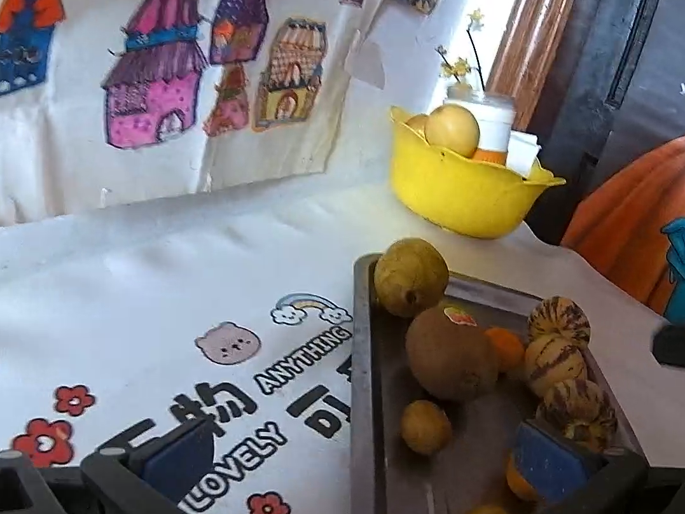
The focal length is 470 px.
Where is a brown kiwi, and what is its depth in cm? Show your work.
Pixel: (453, 360)
Edge pixels: (425, 310), (474, 398)
Apparent span = √((474 − 425)² + (398 − 310)²) = 101 px
True span ≈ 5.9 cm
Depth = focal length × true span / apparent span = 470 × 5.9 / 101 = 27.5 cm
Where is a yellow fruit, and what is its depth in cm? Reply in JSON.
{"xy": [453, 127], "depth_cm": 42.6}
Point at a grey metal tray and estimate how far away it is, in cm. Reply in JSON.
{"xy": [407, 500], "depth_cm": 21.2}
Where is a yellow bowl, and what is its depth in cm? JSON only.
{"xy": [477, 199], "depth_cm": 47.1}
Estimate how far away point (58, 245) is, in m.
0.27
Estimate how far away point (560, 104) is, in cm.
72.8
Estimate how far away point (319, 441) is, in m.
0.23
